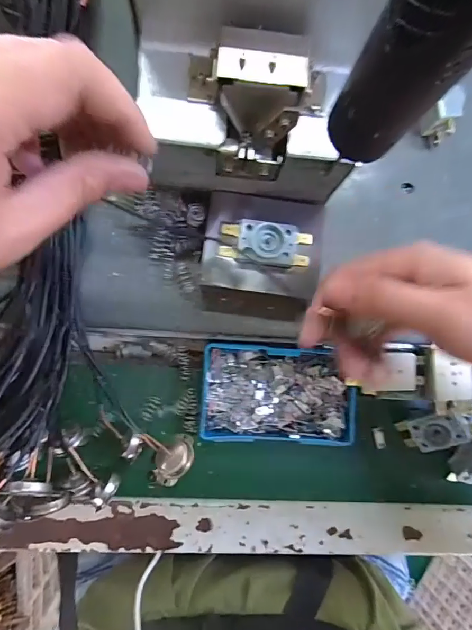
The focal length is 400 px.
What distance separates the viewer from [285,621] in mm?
303

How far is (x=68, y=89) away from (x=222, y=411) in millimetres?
234

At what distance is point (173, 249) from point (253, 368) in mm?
108

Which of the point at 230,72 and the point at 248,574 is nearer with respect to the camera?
the point at 230,72

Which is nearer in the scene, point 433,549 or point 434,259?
point 434,259

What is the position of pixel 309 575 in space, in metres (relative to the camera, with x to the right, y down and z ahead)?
(0.061, 0.215, 0.331)

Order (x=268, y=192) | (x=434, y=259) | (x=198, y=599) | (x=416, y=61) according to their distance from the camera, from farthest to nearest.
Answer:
(x=198, y=599) > (x=268, y=192) > (x=434, y=259) > (x=416, y=61)

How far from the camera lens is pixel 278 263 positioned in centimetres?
26.4

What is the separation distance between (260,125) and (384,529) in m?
0.311

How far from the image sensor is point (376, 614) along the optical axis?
0.336 metres

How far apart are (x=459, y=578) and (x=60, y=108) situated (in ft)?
4.003

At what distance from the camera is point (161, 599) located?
1.009ft

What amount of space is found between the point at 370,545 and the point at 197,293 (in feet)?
0.791

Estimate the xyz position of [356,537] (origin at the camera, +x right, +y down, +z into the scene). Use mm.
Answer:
(96, 177, 320)

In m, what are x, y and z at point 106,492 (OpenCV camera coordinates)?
(-0.091, 0.125, 0.283)

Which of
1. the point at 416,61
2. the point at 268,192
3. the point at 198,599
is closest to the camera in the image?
the point at 416,61

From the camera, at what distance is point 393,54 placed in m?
0.143

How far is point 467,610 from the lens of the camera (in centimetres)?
88.3

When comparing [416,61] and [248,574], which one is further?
[248,574]

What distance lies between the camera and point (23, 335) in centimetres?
27.6

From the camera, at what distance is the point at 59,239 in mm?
278

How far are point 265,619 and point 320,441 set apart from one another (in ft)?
0.458

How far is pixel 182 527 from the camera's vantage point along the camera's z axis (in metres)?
0.308
